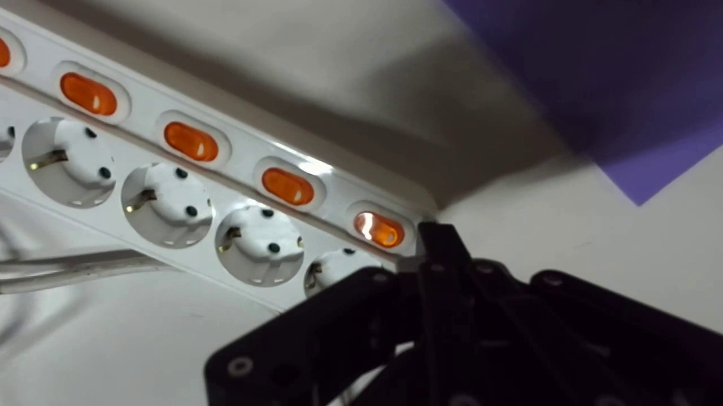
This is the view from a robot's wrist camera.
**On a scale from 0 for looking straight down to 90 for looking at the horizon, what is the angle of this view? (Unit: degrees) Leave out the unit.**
23

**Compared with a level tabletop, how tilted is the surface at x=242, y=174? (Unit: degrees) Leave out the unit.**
3

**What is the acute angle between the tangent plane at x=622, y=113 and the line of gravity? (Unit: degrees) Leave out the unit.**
90

